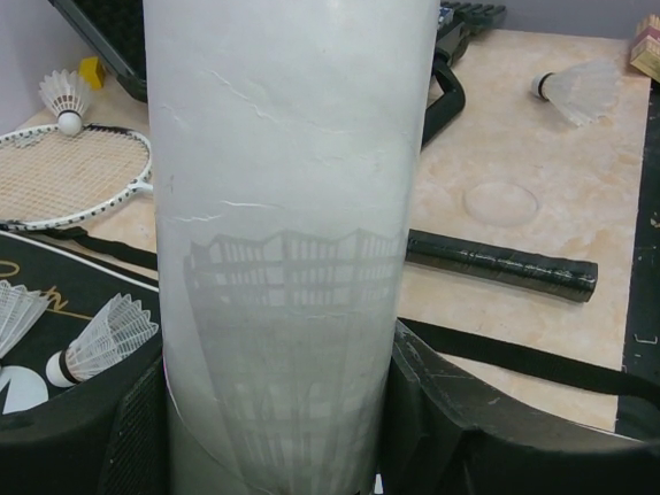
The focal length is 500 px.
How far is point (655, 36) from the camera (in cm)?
55.1
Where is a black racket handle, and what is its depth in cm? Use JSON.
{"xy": [561, 277], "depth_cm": 36.3}
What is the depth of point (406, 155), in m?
0.09
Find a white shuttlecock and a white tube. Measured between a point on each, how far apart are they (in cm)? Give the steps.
White shuttlecock: at (119, 331), depth ≈ 35.0 cm
White tube: at (288, 70), depth ≈ 7.5 cm
Gap across the image ≈ 14.0 cm
Depth gap = 35.0 - 7.5 = 27.5 cm
Total distance = √(gap across the image² + depth gap²) = √(14.0² + 27.5²) = 30.9 cm
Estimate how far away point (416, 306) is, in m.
0.39
